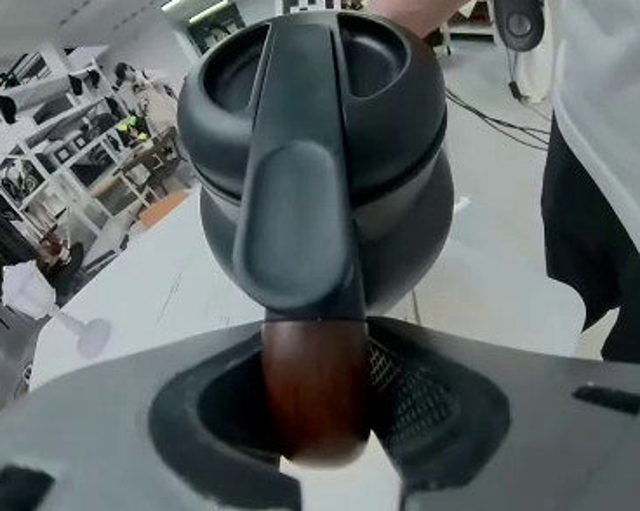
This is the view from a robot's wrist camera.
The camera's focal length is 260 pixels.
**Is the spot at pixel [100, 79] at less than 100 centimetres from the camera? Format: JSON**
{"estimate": false}

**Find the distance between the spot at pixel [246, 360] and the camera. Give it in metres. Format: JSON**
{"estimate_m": 0.076}

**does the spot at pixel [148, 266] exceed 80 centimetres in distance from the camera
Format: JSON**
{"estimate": false}

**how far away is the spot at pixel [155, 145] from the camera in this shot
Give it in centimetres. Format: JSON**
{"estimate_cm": 214.0}

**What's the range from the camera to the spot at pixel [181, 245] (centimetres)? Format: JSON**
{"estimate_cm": 46.7}

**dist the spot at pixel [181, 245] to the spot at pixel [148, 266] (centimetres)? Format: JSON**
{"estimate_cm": 8.3}

